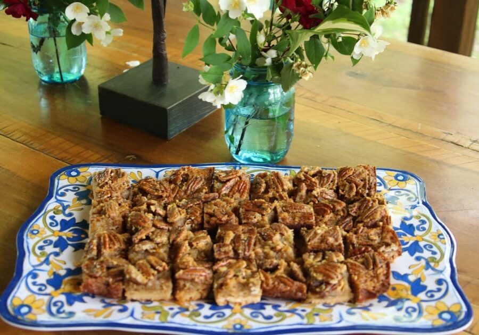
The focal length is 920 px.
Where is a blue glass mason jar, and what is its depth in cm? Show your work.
Position in the image: (259, 119)
Edge pixels: (257, 162), (262, 68)
Size in pixels = √((262 − 257)² + (162 − 68)²) = 94 px
True size ≈ 11.6 cm
Distance from the camera = focal length × true size ÷ size in pixels = 920 × 11.6 ÷ 94 = 113.5 cm
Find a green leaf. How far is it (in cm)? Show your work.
Position in the image: (243, 46)
Edge pixels: (239, 27), (247, 65)
Size in pixels = √((247 − 239)² + (65 − 27)²) = 39 px
True size ≈ 4.3 cm
Distance from the camera = focal length × true size ÷ size in pixels = 920 × 4.3 ÷ 39 = 101.4 cm
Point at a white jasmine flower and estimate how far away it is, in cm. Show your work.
Position in the image: (370, 44)
Edge pixels: (354, 58), (382, 31)
Size in pixels = √((382 − 354)² + (58 − 31)²) = 39 px
True size ≈ 4.4 cm
Distance from the camera = focal length × true size ÷ size in pixels = 920 × 4.4 ÷ 39 = 103.8 cm
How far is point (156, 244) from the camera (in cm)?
95.6
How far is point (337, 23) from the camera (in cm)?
98.7
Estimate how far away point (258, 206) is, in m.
1.011
